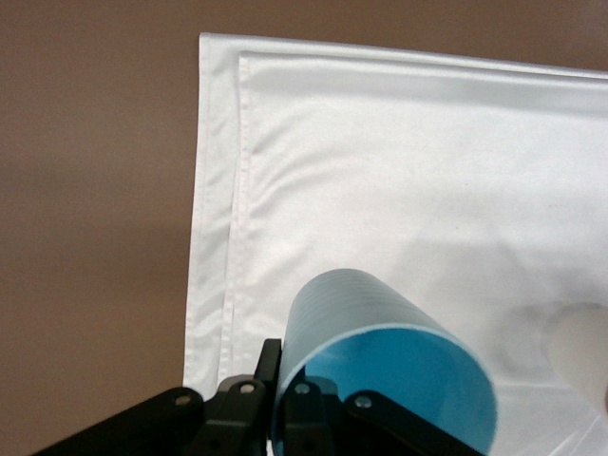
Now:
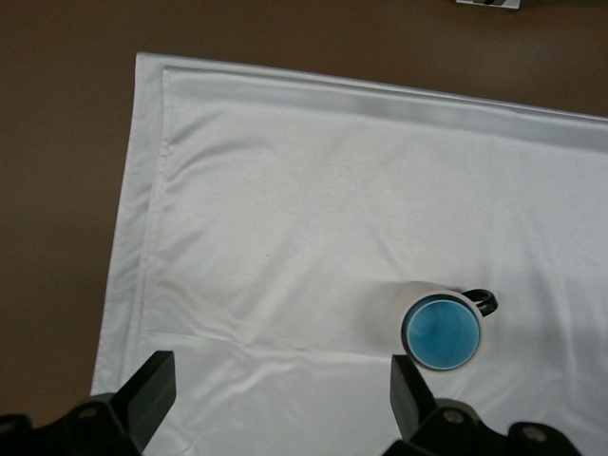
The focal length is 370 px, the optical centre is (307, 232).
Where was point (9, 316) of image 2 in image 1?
[69, 372]
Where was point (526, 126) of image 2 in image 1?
out of view
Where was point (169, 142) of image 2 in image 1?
[250, 151]
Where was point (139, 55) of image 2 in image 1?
[202, 38]
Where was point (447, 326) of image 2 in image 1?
out of view
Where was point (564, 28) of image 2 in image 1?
out of view
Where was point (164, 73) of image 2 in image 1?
[241, 62]
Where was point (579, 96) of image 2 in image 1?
out of view
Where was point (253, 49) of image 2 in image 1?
[352, 24]
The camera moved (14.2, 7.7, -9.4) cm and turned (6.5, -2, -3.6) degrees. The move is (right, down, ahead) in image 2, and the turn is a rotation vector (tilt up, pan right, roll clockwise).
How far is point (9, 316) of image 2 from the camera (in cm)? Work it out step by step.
In image 1: (69, 372)
Lens distortion: small
Corrected for the turn = (69, 372) rotated by (-6.5, 2, 3.6) degrees = (66, 403)
Parallax in y = 403 - 316 = 87 px
Pixels from centre = 403 - 232 = 171 px
Depth = (focal length · move down - pixels from centre · move ahead) / parallax = (370 · 7.7 - 171 · (-9.4)) / 87 = (2849 - (-1607.4)) / 87 = 4456.4 / 87 = 51.2 cm
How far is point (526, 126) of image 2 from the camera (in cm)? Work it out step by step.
In image 1: out of view, so can't triangulate
Depth by eye ≈ 46.7 cm
